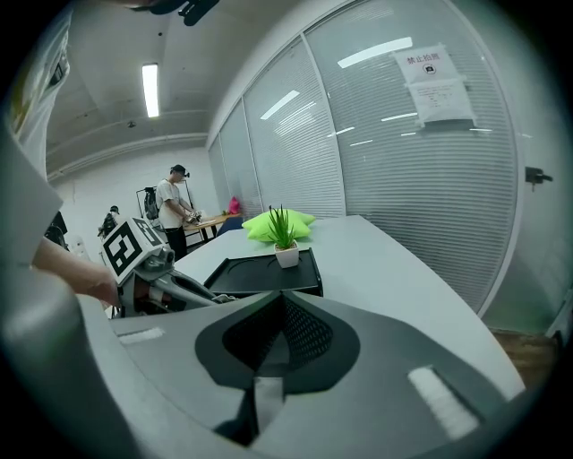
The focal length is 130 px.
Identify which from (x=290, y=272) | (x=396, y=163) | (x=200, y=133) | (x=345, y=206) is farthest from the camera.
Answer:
(x=200, y=133)

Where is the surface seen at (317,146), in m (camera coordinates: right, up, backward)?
(0.231, 0.588, -0.894)

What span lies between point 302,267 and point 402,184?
74.5cm

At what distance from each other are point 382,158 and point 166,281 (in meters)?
0.969

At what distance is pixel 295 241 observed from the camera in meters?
0.301

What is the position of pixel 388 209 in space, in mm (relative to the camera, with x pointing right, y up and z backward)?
(603, 104, -686)

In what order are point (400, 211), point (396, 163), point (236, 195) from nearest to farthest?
point (396, 163)
point (400, 211)
point (236, 195)

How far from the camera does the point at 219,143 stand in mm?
2188

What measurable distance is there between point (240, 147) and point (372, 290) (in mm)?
2071

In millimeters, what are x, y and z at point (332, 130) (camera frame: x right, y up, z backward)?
(311, 643, -765)

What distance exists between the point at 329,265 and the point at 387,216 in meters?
0.611

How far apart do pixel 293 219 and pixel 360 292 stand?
40.7cm

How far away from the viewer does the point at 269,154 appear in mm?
1293

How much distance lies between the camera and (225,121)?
1805mm

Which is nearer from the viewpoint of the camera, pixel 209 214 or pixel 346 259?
pixel 346 259

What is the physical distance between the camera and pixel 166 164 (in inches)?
93.77

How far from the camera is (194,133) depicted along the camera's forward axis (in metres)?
2.394

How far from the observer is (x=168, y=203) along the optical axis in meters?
1.400

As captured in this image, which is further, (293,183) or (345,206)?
(293,183)

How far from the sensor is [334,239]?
53.0 cm

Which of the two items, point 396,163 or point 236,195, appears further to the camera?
point 236,195

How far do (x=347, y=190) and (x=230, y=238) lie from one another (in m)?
0.826

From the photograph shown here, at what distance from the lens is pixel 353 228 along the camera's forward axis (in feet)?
2.006
